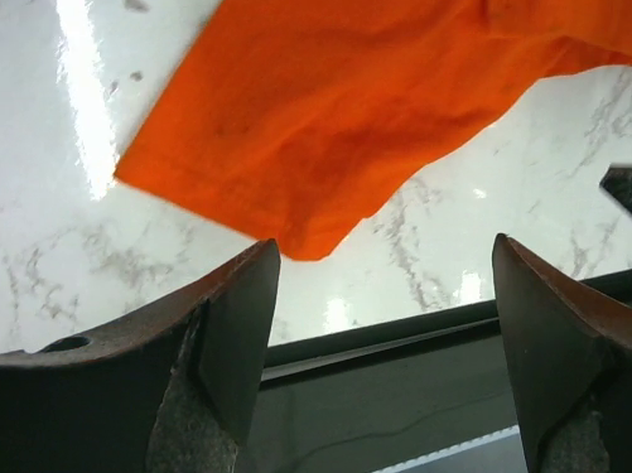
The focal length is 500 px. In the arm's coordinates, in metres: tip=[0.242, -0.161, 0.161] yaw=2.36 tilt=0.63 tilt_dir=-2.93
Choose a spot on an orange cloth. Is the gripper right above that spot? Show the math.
Orange cloth: pixel (405, 10)
Going straight down, the gripper lands at: (291, 138)
Gap right in the picture: about 0.060 m
Gap up in the picture: about 0.066 m
Picture right, in the arm's axes = (cos(yaw), sin(yaw)) = (cos(2.36), sin(2.36)) = (-0.710, 0.704)
Picture up, in the arm's axes = (-sin(yaw), cos(yaw)) = (-0.704, -0.710)
Move = gap right * picture right + gap up * picture up = 0.060 * (-0.710, 0.704) + 0.066 * (-0.704, -0.710) = (-0.089, -0.005) m
Target = tip + move = (0.242, -0.161) + (-0.089, -0.005) = (0.153, -0.166) m
Length of the move = sqrt((-0.089)^2 + (-0.005)^2) = 0.089 m
Lined up (within 0.02 m)? 0.089 >= 0.02, so no
